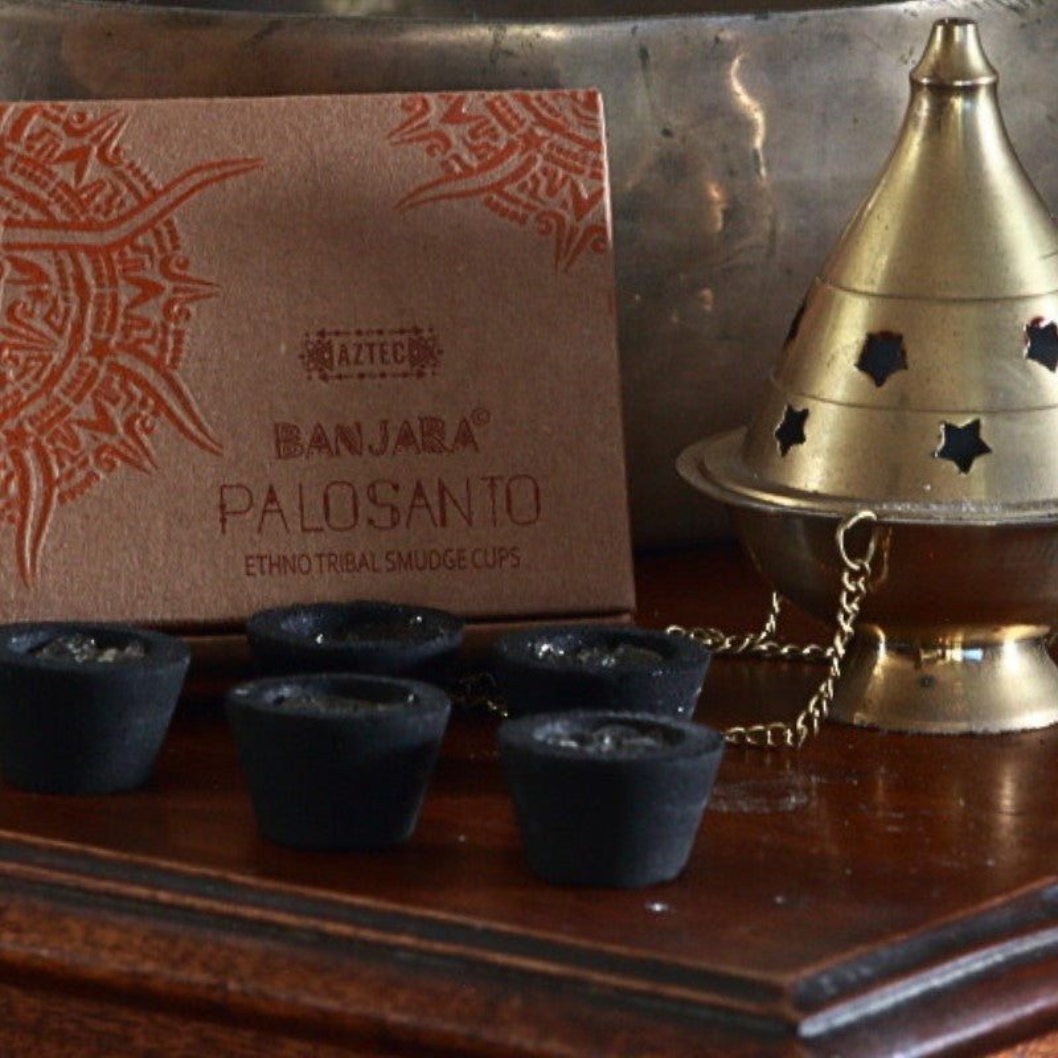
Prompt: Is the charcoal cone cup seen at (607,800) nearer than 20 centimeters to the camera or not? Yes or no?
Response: no

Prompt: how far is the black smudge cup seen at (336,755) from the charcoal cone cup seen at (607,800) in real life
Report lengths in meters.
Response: 0.039 meters

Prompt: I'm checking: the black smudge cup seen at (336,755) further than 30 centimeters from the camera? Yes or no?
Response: yes

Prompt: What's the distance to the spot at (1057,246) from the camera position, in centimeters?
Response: 58.8 centimeters

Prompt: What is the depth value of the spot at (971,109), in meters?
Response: 0.587 meters

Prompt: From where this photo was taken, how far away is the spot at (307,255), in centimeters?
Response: 61.4 centimeters

